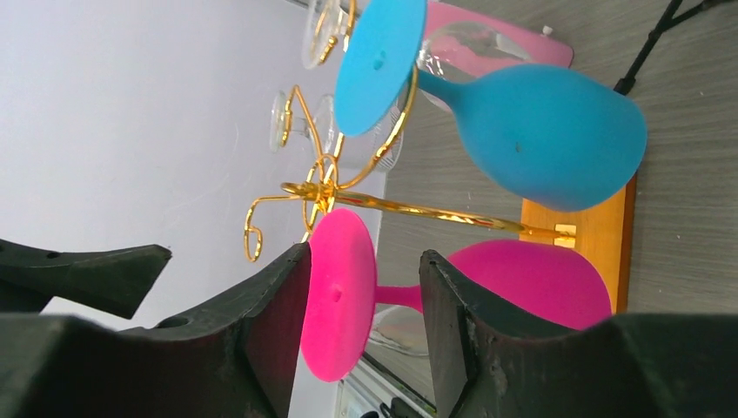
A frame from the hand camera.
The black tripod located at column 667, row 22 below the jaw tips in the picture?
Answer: No
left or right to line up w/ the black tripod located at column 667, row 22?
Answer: Right
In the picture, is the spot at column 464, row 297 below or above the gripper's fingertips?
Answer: Below
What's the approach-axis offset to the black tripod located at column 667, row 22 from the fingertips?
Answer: 0.286 meters
